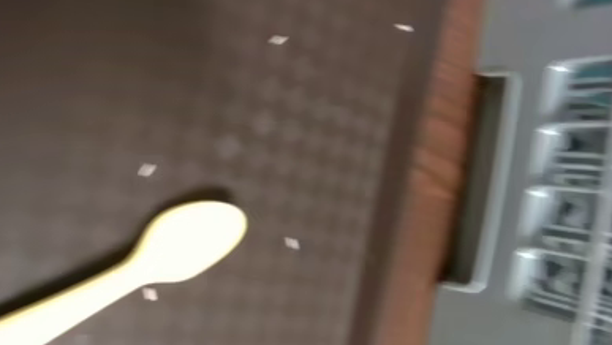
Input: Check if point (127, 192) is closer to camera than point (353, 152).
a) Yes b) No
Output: a
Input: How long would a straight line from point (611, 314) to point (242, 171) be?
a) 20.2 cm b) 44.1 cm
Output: b
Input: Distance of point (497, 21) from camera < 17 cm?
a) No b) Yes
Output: a
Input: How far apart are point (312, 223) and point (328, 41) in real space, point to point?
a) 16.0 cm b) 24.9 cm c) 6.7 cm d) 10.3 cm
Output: d
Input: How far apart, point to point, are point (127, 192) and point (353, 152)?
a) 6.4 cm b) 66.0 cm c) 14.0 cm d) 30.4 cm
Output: c
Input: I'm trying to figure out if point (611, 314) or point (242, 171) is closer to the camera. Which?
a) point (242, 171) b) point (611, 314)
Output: a
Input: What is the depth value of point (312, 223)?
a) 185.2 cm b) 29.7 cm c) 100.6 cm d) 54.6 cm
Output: b
